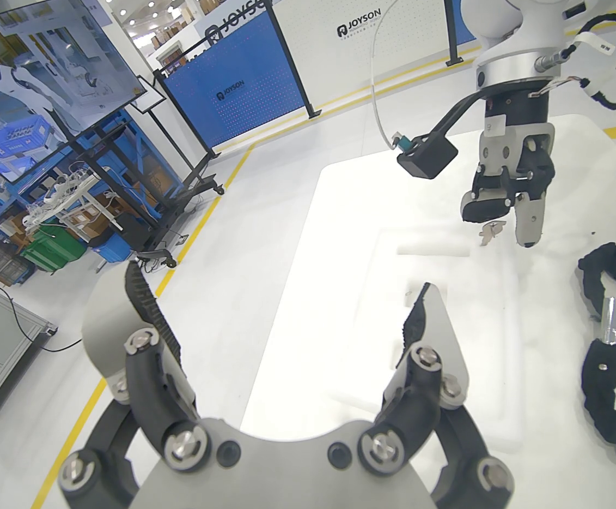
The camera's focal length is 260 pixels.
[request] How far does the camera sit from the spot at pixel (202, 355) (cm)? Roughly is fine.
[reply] 126cm
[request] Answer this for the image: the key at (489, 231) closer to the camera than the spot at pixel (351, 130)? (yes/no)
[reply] yes
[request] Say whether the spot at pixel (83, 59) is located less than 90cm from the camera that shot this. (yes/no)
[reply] no
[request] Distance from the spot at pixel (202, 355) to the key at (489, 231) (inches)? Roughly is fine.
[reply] 52in
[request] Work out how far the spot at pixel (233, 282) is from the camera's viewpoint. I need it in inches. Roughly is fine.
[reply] 62in
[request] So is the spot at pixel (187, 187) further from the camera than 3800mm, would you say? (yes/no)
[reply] no
